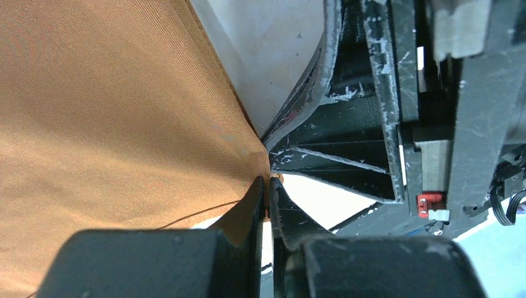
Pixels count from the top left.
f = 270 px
Q: From the jaws, how far left or right is the cloth at (134, 153)?
A: Left: 0.071 metres.
Q: Say the depth of the cloth at (134, 153).
A: 0.142 metres.
